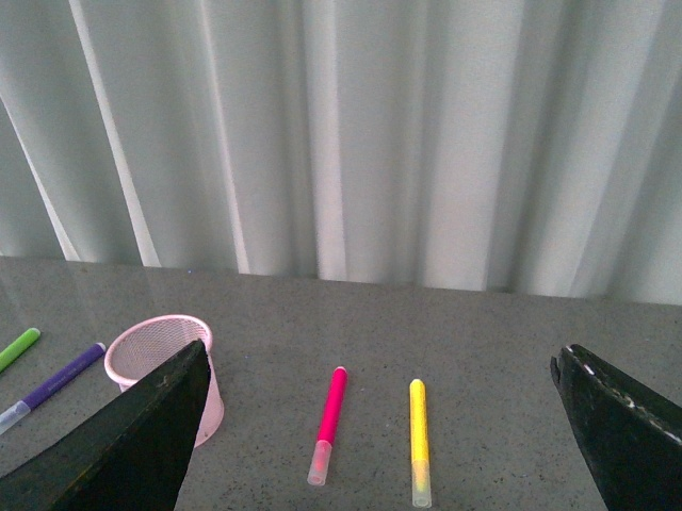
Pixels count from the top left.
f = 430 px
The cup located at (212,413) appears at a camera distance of 16.1in.
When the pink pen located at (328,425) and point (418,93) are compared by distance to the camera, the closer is the pink pen located at (328,425).
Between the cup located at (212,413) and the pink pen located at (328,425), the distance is 4.4in.
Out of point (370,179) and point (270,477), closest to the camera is point (270,477).
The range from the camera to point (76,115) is 24.1in.
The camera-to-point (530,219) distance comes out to 23.5in.
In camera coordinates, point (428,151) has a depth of 22.0in.
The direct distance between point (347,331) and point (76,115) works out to 19.8in.
